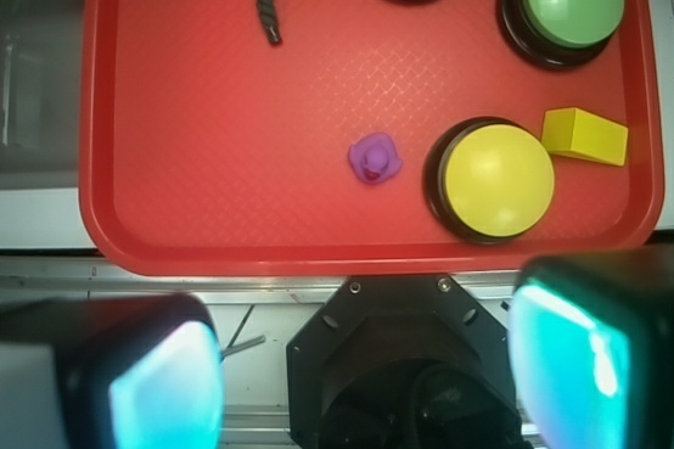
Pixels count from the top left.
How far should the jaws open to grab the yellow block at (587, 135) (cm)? 3.1 centimetres.
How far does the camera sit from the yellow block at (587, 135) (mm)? 266 millimetres.
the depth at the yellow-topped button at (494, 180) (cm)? 24.6 centimetres.
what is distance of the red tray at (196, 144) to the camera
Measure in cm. 28.0 centimetres.
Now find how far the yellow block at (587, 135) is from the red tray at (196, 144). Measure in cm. 26.9 centimetres.
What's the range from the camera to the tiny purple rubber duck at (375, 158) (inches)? 10.0 inches.
